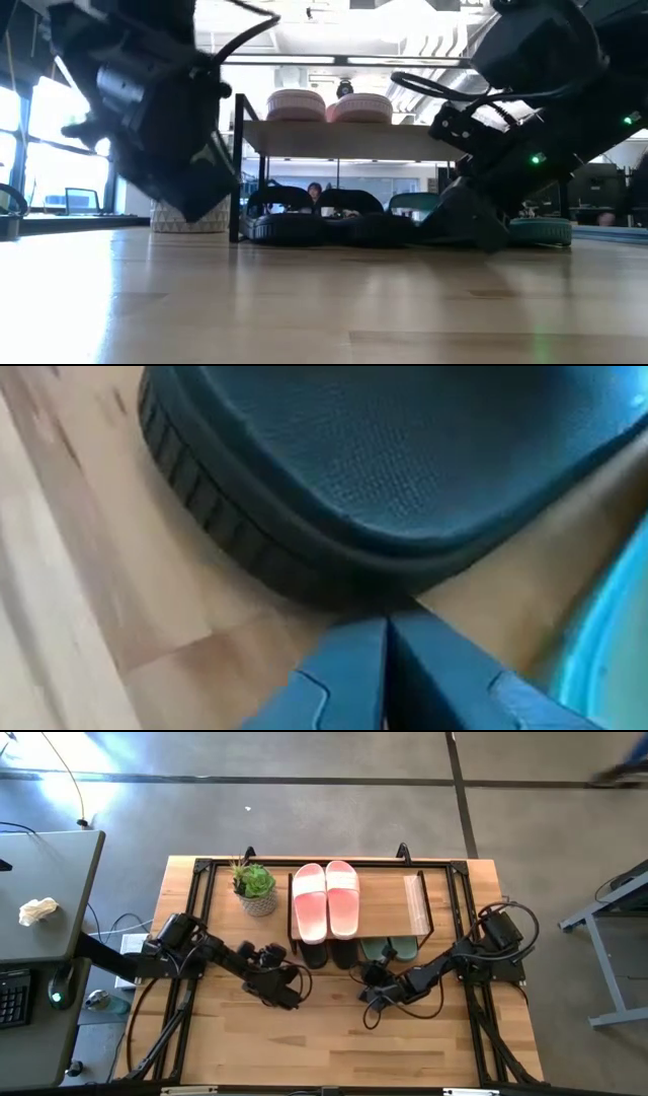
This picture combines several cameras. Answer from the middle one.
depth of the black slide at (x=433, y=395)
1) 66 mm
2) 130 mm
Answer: 2)
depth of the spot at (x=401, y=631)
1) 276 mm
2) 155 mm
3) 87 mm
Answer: 3)
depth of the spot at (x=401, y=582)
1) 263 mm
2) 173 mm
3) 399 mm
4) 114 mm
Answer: 4)
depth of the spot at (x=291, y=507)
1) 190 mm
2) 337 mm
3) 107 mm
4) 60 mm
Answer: 3)
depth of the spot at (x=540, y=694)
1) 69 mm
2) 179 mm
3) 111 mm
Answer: 1)
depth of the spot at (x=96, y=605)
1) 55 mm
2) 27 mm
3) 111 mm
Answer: 3)
